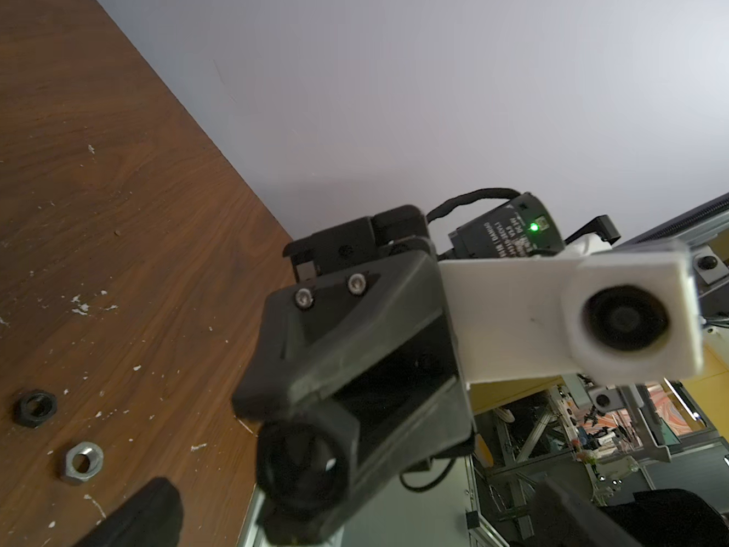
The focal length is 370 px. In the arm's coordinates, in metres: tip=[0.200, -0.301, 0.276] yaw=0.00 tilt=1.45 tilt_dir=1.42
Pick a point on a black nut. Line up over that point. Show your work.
Black nut: at (39, 404)
Going straight down, the gripper lands at: (352, 487)
Offset right in the image ≈ -0.043 m
Offset up in the image ≈ 0.110 m
Image right, in the arm's axes = (cos(yaw), sin(yaw)) = (cos(0.00), sin(0.00)) = (1.000, 0.000)
Image up, in the arm's axes = (-sin(yaw), cos(yaw)) = (0.000, 1.000)
Move = offset right × image right + offset up × image up = -0.043 × (1.000, 0.000) + 0.110 × (0.000, 1.000) = (-0.043, 0.110) m
Goal = tip + move = (0.200, -0.301) + (-0.043, 0.110) = (0.157, -0.191) m
Length of the move = √((-0.043)² + 0.110²) = 0.118 m
Lined up to begin with (within 0.02 m)? 0.118 ≥ 0.02, so no
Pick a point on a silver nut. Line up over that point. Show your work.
Silver nut: at (83, 466)
Going straight down, the gripper lands at: (352, 487)
Offset right in the image ≈ 0.003 m
Offset up in the image ≈ 0.088 m
Image right, in the arm's axes = (cos(yaw), sin(yaw)) = (cos(0.00), sin(0.00)) = (1.000, 0.000)
Image up, in the arm's axes = (-sin(yaw), cos(yaw)) = (0.000, 1.000)
Move = offset right × image right + offset up × image up = 0.003 × (1.000, 0.000) + 0.088 × (0.000, 1.000) = (0.003, 0.088) m
Goal = tip + move = (0.200, -0.301) + (0.003, 0.088) = (0.203, -0.213) m
Length of the move = √(0.003² + 0.088²) = 0.088 m
Lined up to begin with (within 0.02 m)? 0.088 ≥ 0.02, so no
